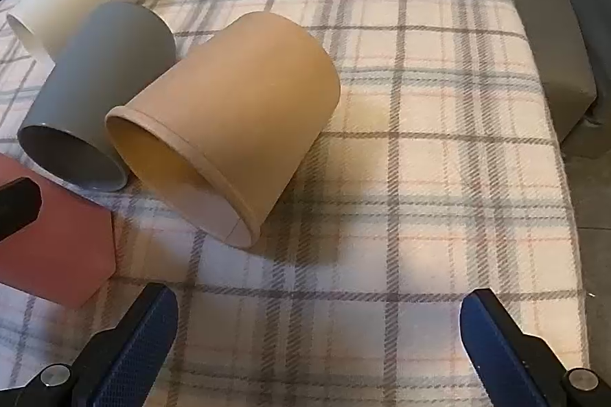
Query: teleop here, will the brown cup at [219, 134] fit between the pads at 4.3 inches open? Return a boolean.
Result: true
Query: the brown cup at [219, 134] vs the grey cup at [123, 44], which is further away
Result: The grey cup is further away.
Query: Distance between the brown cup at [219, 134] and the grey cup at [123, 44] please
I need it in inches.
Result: approx 4.3 inches
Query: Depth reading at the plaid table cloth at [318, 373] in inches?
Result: Its depth is about 7.1 inches.
